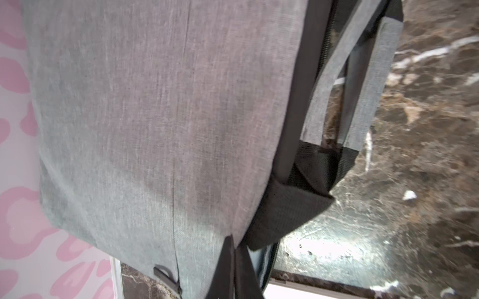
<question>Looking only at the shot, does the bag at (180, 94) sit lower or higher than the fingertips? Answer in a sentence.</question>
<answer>The bag at (180, 94) is higher in the shot.</answer>
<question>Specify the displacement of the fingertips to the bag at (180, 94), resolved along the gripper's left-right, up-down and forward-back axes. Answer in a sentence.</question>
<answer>Shift 34 mm to the left, 69 mm up and 47 mm forward.</answer>
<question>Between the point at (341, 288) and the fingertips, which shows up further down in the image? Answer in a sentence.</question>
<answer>The point at (341, 288) is further down in the image.</answer>
